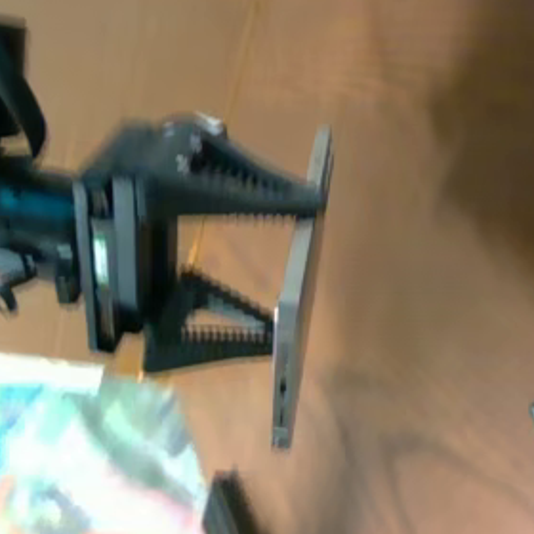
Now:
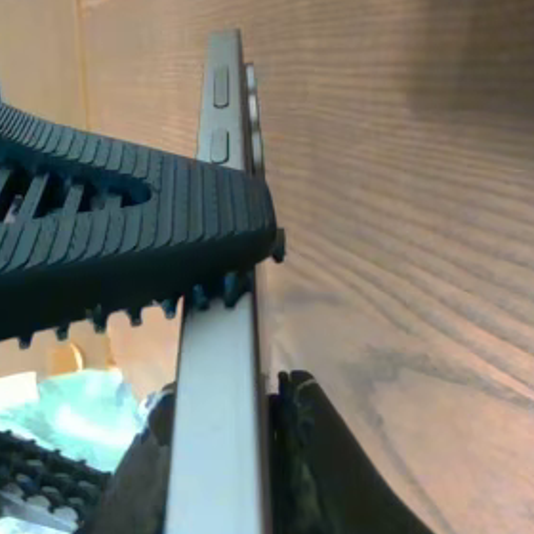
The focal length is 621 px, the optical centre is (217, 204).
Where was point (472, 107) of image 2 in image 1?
[508, 303]
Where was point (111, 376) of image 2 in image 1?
[162, 392]
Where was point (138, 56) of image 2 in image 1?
[282, 155]
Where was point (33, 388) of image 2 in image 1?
[98, 380]
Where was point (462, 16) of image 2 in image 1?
[517, 249]
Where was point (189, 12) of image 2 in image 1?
[338, 148]
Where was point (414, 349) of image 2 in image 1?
[435, 435]
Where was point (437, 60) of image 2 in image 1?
[497, 267]
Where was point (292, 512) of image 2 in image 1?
on the gripper
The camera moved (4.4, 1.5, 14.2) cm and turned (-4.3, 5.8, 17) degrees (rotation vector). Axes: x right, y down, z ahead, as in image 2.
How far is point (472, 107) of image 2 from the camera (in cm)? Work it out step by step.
Same point in image 1: (508, 303)
Lens distortion: small
With the camera's turn undone = (508, 303) rotated by (4.3, -5.8, -17) degrees = (443, 177)
Shift in y = 177 - 107 = 70 px
Pixels from centre = 177 - 204 = -27 px
Depth = (focal length · move down - pixels from centre · move ahead) / shift = (621 · 1.5 - (-27) · 14.2) / 70 = (931.5 - (-383.4)) / 70 = 1314.9 / 70 = 18.8 cm
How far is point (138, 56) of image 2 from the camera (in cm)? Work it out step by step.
Same point in image 1: (282, 155)
Lens distortion: small
With the camera's turn undone = (282, 155) rotated by (4.3, -5.8, -17) degrees = (196, 101)
Shift in x = 196 - 138 = 58 px
Pixels from centre = 196 - 217 = -21 px
Depth = (focal length · move right - pixels from centre · move ahead) / shift = (621 · 4.4 - (-21) · 14.2) / 58 = (2732.4 - (-298.2)) / 58 = 3030.6 / 58 = 52.3 cm
